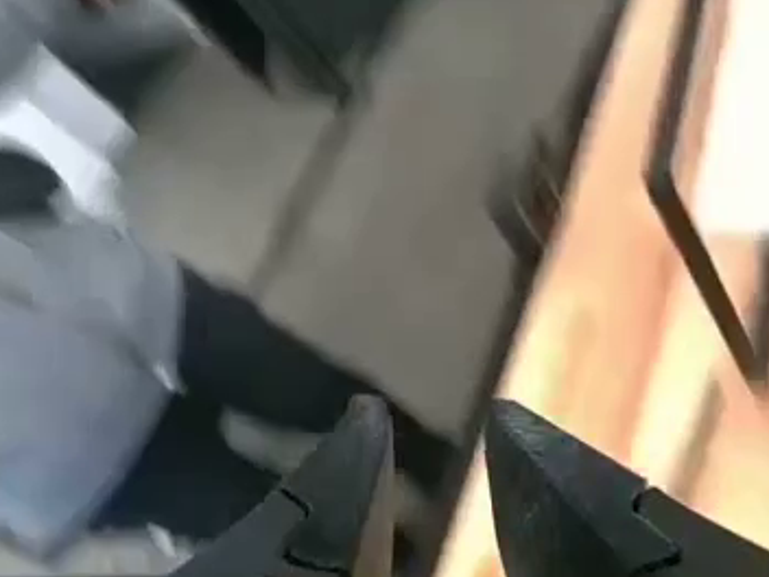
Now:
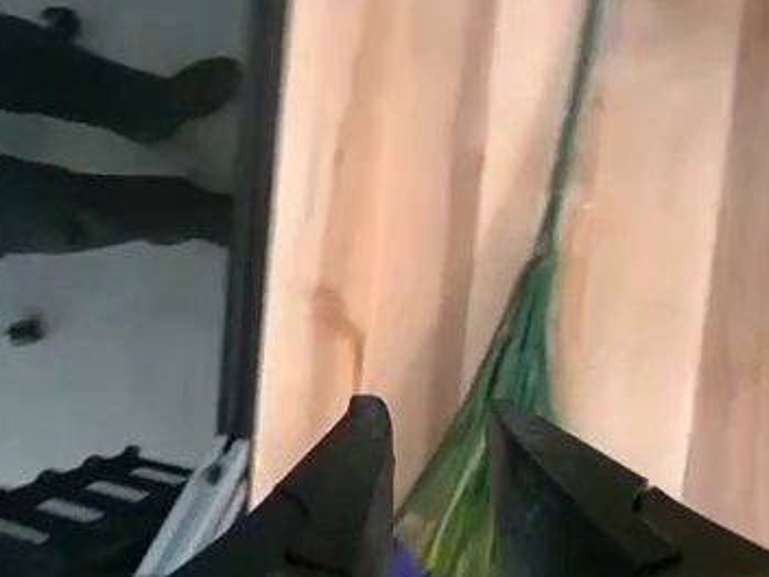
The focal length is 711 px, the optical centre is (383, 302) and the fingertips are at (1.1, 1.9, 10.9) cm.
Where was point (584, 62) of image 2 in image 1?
[700, 443]
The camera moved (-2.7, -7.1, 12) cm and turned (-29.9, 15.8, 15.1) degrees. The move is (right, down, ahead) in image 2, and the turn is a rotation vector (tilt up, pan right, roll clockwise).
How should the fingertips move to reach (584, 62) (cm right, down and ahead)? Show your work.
Match in image 1: (700, 443)
Lens distortion: small
Corrected for the turn = (700, 443) rotated by (29.9, -15.8, -15.1) degrees = (471, 5)
Shift in x = 471 - 584 = -113 px
Pixels from centre = 471 - 383 = 88 px
Depth = (focal length * move right - pixels from centre * move ahead) / shift = (711 * (-2.7) - 88 * 12) / (-113) = (-1919.7 - 1056) / (-113) = -2975.7 / (-113) = 26.3 cm
Right of the camera = (x - centre x) * depth / focal length = (584 - 383) * 26.3 / 711 = 7.4 cm
Down from the camera = (y - centre y) * depth / focal length = (62 - 302) * 26.3 / 711 = -8.9 cm
From the fingertips = (right, down, depth) - fingertips = (7.4, -8.9, 26.3) - (1.1, 1.9, 10.9) = (6.3, -10.8, 15.4) cm
Would closing now pinch that exact spot? no
